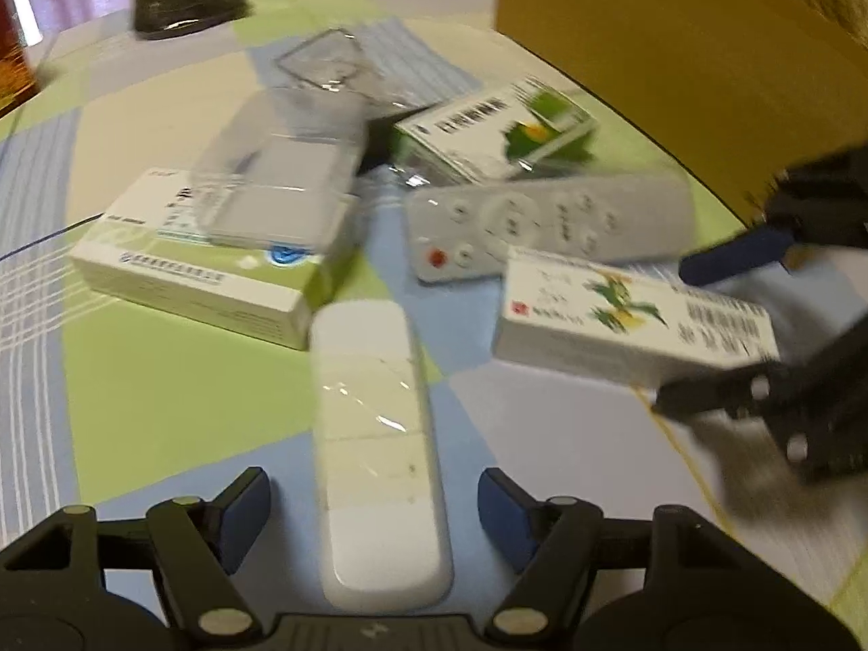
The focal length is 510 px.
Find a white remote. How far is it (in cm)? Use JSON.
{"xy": [378, 464], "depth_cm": 15.3}
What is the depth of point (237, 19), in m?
0.41
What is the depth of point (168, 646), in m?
0.05
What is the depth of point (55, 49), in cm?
42.1
